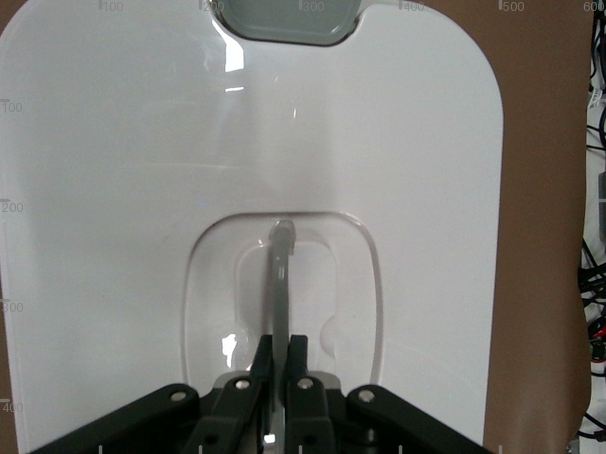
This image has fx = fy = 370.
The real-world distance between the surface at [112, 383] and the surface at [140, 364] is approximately 1.3 cm.
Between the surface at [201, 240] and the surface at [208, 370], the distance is 6.1 cm.
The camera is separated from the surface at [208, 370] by 17.1 cm.
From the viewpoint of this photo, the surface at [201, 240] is 16.2 cm away.
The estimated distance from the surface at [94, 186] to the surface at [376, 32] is 13.4 cm.
